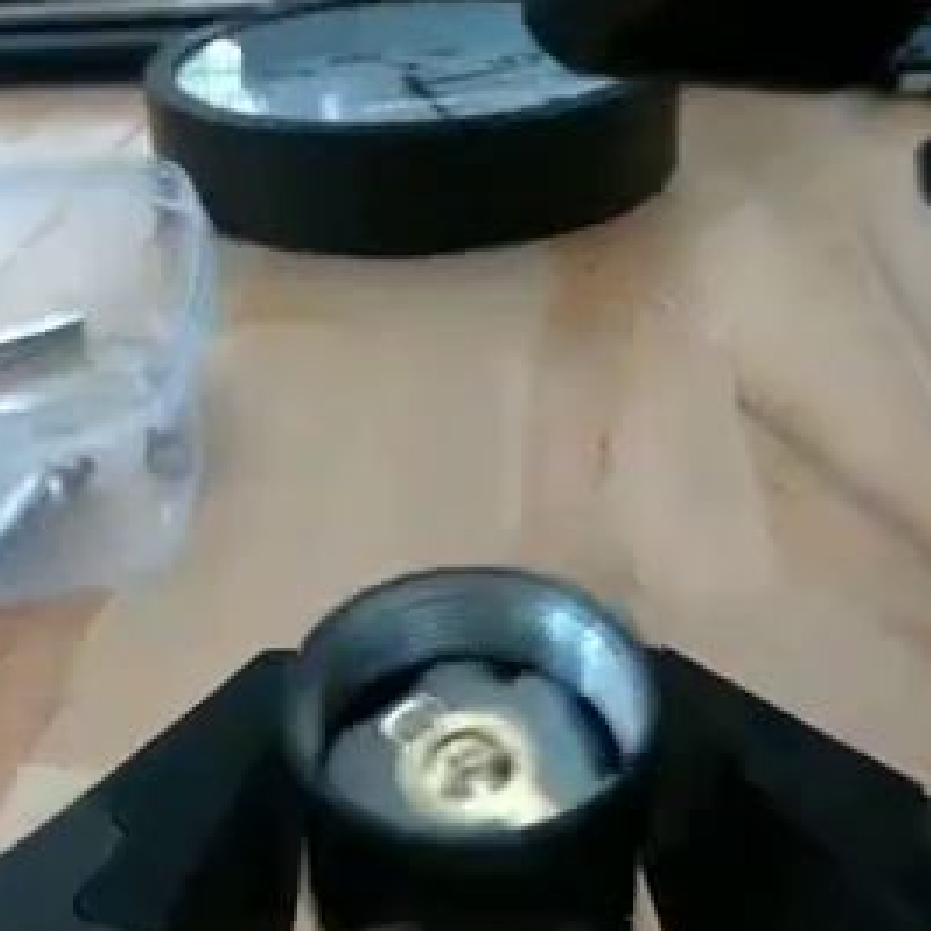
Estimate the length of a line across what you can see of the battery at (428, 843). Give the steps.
Physical size ≈ 2.4 cm
Endpoints: (309, 843), (638, 843)
Size in the image = 638 - 309 = 329 px
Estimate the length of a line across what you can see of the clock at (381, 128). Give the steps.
Physical size ≈ 17.5 cm
Endpoints: (155, 141), (675, 113)
Size in the image = √((675 - 155)² + (141 - 113)²) = 521 px
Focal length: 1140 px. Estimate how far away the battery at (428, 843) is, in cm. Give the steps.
Depth = focal length · physical size / size in the image = 1140 · 2.4 / 329 = 8.3 cm
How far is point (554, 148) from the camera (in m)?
0.35
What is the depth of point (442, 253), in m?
0.36
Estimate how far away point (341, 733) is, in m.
0.09
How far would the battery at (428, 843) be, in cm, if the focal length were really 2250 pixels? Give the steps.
Depth = focal length · physical size / size in the image = 2250 · 2.4 / 329 = 16.4 cm
